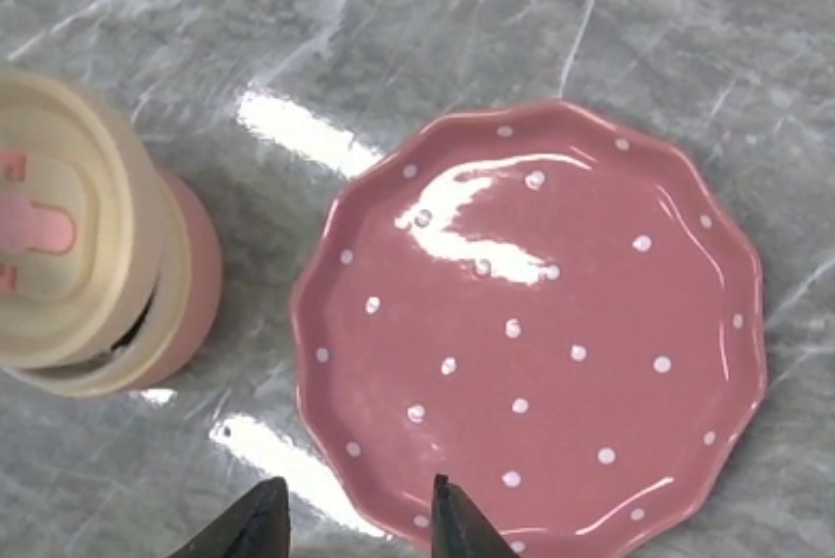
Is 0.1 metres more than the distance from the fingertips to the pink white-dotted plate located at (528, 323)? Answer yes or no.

No.

